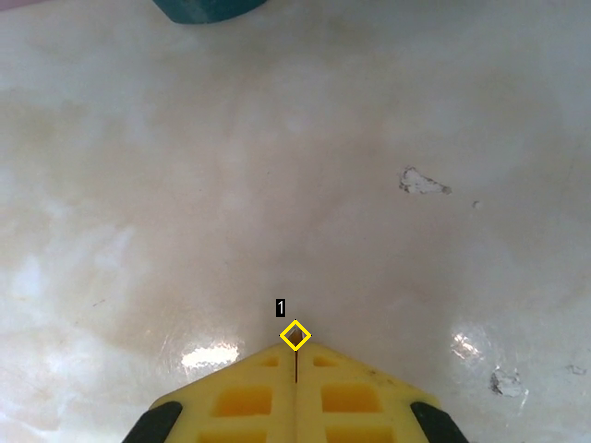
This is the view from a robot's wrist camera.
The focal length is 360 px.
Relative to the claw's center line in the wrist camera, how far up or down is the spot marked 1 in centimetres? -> 0.6 cm up
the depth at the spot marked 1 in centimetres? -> 9.4 cm
